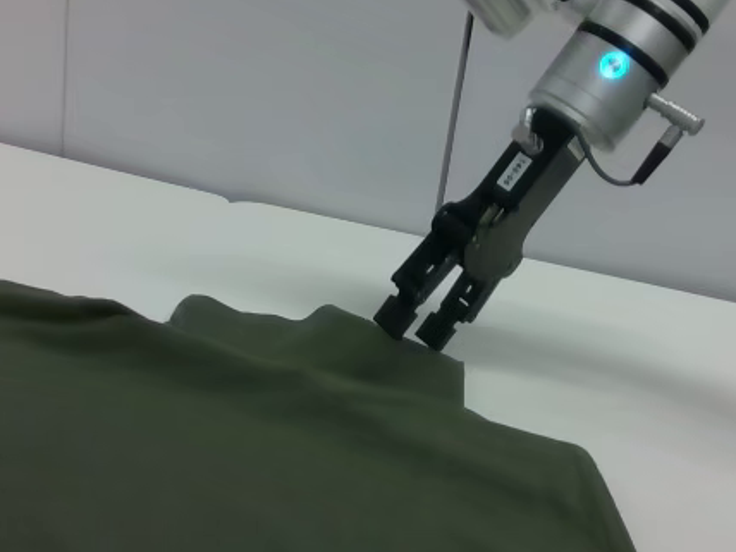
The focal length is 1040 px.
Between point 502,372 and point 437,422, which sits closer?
point 437,422

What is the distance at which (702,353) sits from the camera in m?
0.713

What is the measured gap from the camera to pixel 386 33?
2.866 feet

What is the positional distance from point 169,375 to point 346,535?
160 millimetres

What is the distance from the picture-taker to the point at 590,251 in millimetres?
867

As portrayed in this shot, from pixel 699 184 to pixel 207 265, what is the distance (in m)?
0.381

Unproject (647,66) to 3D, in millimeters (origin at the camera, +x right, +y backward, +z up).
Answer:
(140, -546, 106)

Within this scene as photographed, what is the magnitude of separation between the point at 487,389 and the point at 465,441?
0.300 ft

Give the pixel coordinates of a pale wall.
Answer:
[181, 14]

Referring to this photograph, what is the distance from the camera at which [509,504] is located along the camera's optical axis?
0.476m

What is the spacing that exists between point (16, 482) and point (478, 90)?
54.2cm

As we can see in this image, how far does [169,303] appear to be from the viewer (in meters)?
0.668

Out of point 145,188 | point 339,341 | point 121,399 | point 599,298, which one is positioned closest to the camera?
point 121,399

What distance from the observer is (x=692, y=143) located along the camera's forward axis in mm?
822

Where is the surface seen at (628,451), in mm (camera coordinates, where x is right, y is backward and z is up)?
(134, -556, -91)

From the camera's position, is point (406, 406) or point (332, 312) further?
point (332, 312)

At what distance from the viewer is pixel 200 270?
74.0 cm

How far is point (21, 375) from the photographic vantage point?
0.533 m
